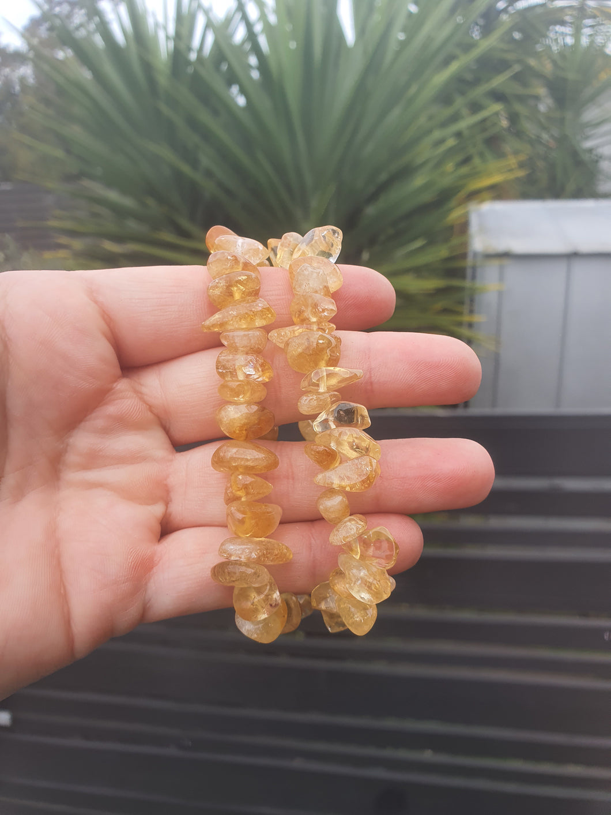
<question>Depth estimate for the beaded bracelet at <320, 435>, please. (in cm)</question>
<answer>~14.7 cm</answer>
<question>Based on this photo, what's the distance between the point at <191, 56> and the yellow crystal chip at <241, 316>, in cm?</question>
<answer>~9.8 cm</answer>
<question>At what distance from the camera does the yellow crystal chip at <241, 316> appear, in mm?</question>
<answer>~148 mm</answer>
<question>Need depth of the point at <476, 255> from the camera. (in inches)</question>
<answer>~7.3 in</answer>
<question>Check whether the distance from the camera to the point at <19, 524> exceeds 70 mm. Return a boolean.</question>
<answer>True</answer>
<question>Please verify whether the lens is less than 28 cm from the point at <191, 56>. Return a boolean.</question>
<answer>True</answer>
